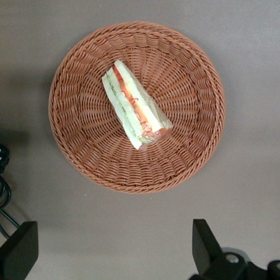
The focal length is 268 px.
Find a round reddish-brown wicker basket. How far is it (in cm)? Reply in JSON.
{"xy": [187, 149], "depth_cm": 49.5}
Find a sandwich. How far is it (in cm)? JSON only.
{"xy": [136, 105], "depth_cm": 39.2}
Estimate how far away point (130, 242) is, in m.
0.581
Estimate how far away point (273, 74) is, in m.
0.484
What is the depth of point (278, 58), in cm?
47.7
